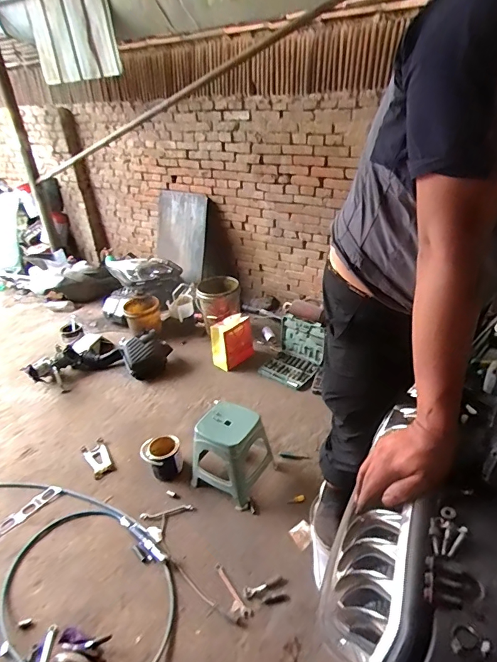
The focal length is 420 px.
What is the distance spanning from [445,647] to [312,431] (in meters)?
1.807

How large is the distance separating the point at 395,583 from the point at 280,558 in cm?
129.8

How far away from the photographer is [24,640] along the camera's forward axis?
143.9 centimetres

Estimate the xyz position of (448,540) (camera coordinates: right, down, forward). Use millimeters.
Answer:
(238, 249, 504)

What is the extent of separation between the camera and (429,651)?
422 millimetres

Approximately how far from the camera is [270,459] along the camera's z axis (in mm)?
1968

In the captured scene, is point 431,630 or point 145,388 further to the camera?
point 145,388

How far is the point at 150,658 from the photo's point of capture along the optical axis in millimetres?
1370

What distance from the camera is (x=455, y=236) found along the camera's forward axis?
55.3 centimetres

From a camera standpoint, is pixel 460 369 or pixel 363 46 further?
pixel 363 46

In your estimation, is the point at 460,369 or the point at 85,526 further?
the point at 85,526

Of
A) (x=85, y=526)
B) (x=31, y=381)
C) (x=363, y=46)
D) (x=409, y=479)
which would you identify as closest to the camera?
(x=409, y=479)

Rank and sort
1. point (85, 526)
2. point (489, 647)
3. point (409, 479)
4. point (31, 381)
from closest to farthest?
point (489, 647), point (409, 479), point (85, 526), point (31, 381)

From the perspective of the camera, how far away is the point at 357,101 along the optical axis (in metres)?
2.404

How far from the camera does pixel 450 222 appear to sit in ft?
1.807

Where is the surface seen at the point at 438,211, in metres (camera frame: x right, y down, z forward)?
(0.249, -0.157, 0.555)

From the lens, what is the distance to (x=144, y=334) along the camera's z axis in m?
2.787

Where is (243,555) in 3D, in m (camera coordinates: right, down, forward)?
(-0.021, 0.870, 1.642)

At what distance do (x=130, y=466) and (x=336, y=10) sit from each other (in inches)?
98.37

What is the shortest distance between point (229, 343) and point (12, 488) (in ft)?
4.401

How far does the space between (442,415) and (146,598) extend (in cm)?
144.9

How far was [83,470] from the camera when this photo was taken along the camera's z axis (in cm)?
206.5
